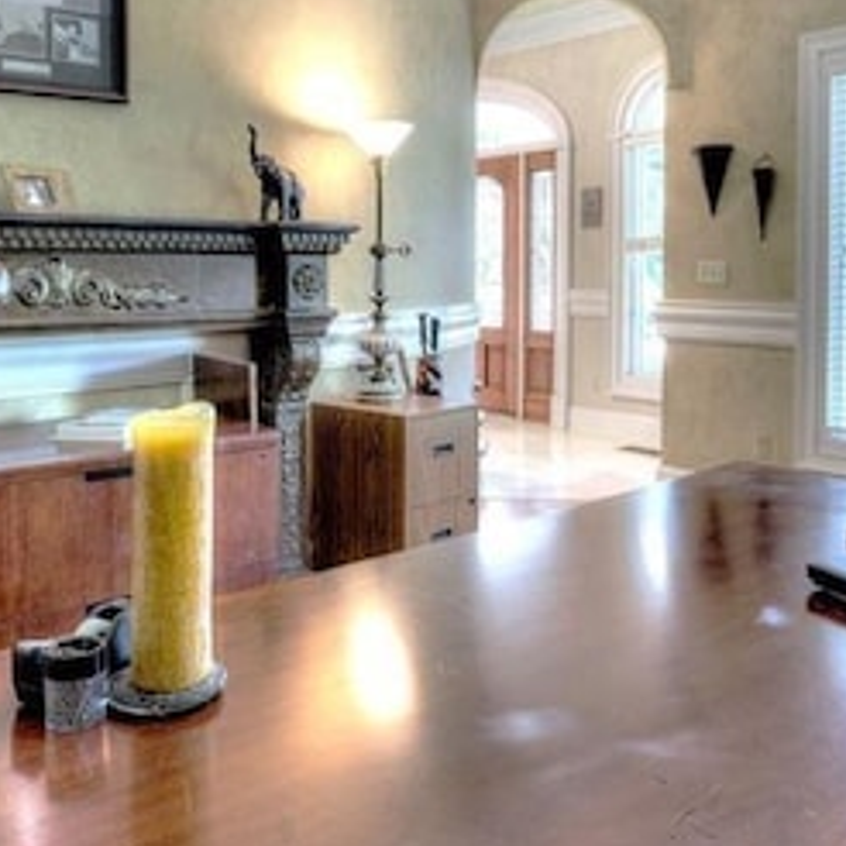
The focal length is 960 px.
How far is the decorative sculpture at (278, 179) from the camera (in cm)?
314.0
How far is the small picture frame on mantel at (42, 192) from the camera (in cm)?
275.9
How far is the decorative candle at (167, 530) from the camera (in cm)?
96.6
